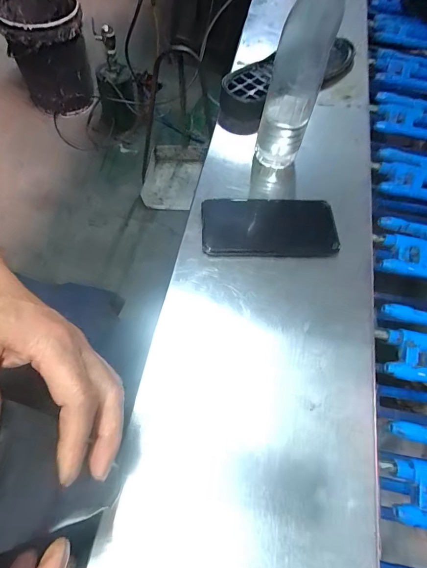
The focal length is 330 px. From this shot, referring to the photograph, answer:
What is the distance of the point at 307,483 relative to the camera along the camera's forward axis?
0.303 m

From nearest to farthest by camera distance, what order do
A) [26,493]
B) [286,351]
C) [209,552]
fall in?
[26,493]
[209,552]
[286,351]

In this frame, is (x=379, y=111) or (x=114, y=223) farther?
(x=114, y=223)

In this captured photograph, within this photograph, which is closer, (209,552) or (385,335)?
(209,552)

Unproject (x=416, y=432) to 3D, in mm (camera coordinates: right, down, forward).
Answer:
(224, 164, 367)

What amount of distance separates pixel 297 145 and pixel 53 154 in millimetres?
1630

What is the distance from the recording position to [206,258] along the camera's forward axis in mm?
400

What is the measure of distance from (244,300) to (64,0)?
1849 mm

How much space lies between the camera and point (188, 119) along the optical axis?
5.171ft

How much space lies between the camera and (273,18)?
2.265 ft

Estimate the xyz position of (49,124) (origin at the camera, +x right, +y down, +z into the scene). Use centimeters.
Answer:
(-84.3, -82.0, 171.6)

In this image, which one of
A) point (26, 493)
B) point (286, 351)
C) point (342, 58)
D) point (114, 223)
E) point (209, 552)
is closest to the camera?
point (26, 493)

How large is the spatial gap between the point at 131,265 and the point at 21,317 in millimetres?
1304

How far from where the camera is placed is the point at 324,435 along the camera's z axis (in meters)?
0.316

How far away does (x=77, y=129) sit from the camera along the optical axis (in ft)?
5.437

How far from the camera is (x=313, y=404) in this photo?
32.9cm

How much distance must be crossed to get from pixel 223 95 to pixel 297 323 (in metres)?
0.374

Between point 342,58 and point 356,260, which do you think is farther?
point 342,58

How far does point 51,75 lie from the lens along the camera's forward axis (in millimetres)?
1493

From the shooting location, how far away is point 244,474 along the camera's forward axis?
31.6cm

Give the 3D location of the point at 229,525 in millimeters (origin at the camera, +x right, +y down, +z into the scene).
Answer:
(14, 215, 296)

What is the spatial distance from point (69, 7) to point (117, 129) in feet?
1.745

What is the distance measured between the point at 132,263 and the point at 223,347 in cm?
117.2
